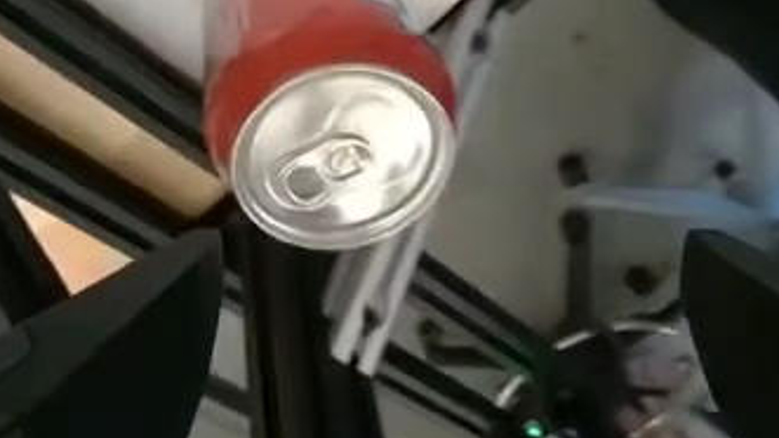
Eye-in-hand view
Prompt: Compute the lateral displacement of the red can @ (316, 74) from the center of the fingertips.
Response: 2.5 centimetres left

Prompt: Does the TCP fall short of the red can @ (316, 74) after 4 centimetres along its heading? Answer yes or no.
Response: yes

